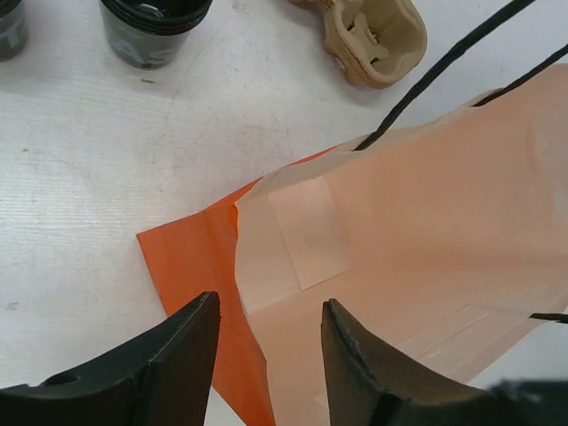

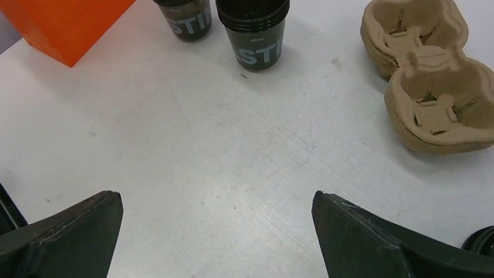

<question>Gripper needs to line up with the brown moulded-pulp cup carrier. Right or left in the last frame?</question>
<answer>right</answer>
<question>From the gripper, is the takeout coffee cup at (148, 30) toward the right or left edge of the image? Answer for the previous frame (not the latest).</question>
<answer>left</answer>
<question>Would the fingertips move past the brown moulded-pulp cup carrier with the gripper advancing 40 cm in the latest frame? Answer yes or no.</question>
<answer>yes</answer>
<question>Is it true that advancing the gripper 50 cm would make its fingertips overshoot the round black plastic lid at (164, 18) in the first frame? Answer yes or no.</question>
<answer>yes</answer>
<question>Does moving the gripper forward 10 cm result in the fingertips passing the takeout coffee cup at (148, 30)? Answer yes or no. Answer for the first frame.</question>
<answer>no</answer>
